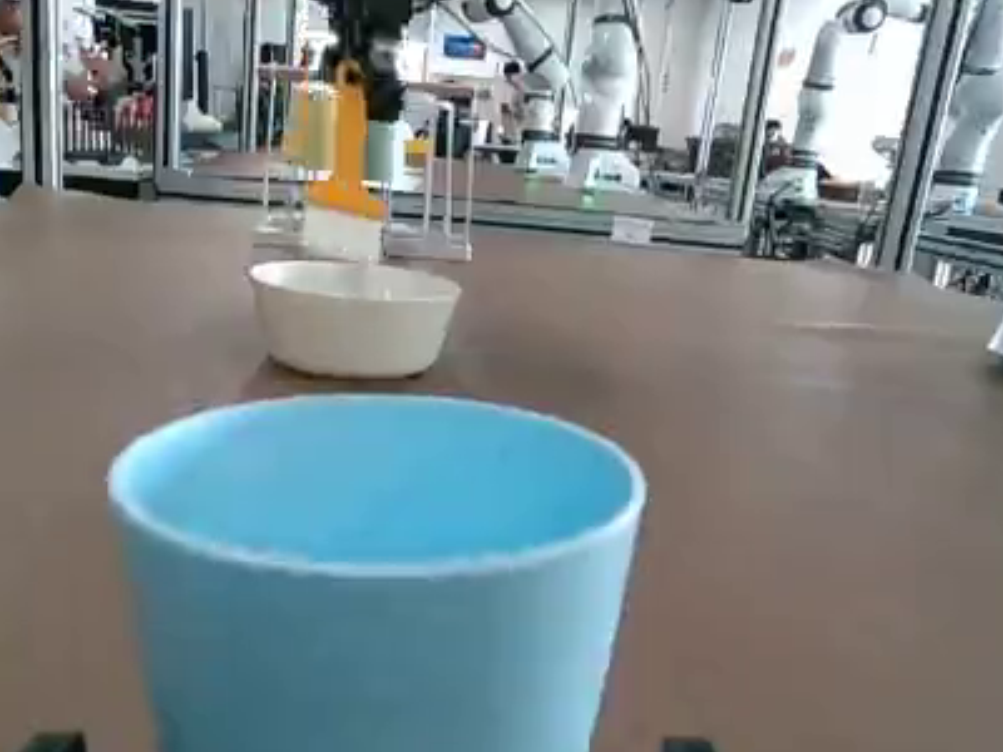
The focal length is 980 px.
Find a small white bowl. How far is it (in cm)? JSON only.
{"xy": [337, 319], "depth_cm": 50.1}
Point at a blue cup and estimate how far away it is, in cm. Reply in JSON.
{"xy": [382, 577], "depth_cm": 10.6}
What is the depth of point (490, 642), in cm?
11.2
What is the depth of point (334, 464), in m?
0.161
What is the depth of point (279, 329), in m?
0.518
